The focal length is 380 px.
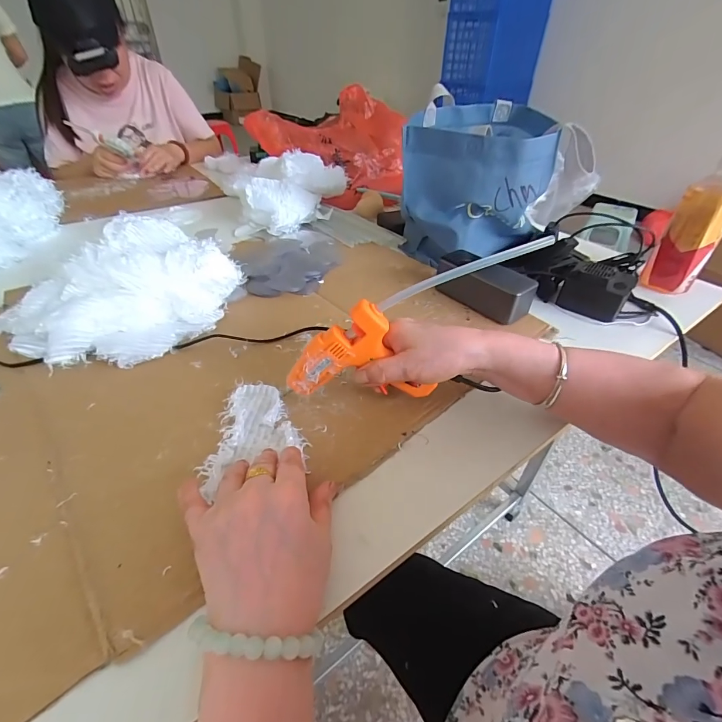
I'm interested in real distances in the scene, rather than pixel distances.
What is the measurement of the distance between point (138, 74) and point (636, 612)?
1.576m

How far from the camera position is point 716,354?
1.749 m

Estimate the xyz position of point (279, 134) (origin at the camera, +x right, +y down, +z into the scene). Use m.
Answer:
(-0.190, -0.530, 0.881)

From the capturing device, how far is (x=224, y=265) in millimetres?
522

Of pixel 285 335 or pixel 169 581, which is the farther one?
pixel 285 335

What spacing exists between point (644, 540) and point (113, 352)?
1.402m

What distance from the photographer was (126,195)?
92.5cm

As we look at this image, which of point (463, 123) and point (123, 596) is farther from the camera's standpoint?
point (463, 123)

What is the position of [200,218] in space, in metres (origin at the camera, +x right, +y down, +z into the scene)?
(-0.347, -0.309, 0.815)

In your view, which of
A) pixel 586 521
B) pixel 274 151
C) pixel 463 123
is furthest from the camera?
pixel 586 521

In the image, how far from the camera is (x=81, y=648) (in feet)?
0.759

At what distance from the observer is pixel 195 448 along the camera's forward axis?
13.35 inches

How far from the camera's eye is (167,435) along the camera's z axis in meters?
0.352

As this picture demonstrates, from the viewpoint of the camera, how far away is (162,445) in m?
0.343

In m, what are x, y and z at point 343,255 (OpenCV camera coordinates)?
(-0.031, -0.185, 0.658)

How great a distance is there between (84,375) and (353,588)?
36.2 cm

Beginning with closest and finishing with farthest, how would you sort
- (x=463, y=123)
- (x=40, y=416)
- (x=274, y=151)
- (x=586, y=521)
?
(x=40, y=416) → (x=463, y=123) → (x=274, y=151) → (x=586, y=521)

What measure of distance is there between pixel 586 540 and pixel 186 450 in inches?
46.72

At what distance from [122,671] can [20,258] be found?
2.275ft

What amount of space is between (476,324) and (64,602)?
0.479 meters

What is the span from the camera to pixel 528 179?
0.506 m

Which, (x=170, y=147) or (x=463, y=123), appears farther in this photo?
(x=170, y=147)

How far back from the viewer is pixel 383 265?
63.1 centimetres
